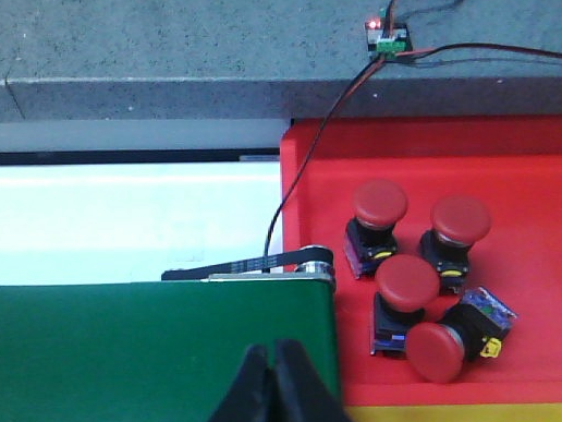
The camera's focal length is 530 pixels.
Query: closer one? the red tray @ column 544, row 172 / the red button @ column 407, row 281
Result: the red button
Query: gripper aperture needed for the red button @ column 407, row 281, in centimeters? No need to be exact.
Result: 4 cm
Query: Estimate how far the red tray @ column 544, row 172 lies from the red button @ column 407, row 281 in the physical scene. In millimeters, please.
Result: 236 mm
